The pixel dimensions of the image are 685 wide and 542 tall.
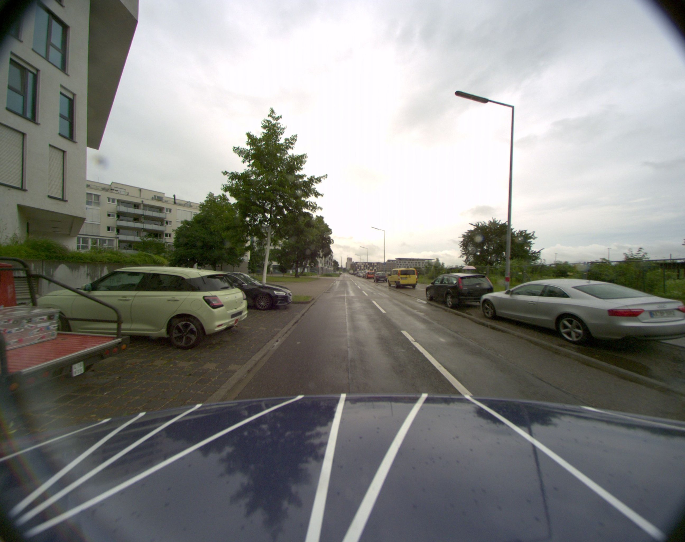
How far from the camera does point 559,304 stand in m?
5.72

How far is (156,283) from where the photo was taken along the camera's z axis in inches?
181

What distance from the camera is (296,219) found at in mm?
12814

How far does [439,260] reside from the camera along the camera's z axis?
4916cm

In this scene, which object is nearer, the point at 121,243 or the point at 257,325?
the point at 257,325

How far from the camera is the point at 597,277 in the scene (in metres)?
18.2

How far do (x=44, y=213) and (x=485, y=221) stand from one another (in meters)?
55.2

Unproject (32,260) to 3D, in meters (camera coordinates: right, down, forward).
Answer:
(-10.20, -0.43, 7.88)

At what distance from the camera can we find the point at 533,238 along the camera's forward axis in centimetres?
4321

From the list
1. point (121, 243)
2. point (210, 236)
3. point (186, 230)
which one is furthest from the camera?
point (121, 243)

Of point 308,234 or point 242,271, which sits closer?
point 308,234

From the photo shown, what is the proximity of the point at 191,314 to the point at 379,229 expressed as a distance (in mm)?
38096

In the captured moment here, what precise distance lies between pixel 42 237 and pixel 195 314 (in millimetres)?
23961

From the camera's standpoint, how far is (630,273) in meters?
15.5

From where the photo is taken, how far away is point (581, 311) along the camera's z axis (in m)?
5.18

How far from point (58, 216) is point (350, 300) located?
14254 mm

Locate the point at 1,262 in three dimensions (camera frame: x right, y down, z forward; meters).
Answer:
(-10.10, -0.32, 7.09)

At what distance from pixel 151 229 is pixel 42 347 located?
6085 cm

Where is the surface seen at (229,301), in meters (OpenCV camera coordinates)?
(-2.41, 0.59, 5.06)

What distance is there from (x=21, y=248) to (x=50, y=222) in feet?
25.6

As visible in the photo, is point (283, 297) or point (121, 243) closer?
point (283, 297)

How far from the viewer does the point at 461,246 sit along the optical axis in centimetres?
4725

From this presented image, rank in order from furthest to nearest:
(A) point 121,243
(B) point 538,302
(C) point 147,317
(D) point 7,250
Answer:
(A) point 121,243 → (D) point 7,250 → (B) point 538,302 → (C) point 147,317
